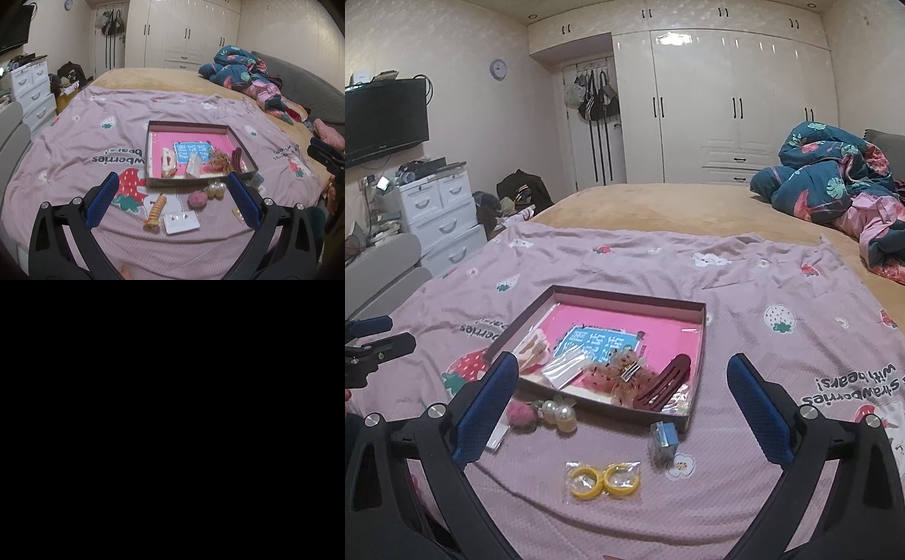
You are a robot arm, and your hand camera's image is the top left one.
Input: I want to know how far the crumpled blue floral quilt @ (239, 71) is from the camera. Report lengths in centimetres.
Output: 106.7 centimetres
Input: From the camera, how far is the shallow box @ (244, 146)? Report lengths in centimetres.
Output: 39.0 centimetres
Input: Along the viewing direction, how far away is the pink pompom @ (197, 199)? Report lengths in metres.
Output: 0.238 metres
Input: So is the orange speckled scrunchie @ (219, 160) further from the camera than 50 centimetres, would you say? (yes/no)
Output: no
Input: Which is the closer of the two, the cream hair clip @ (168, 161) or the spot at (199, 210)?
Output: the spot at (199, 210)
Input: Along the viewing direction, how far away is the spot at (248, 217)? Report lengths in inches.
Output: 2.5 inches
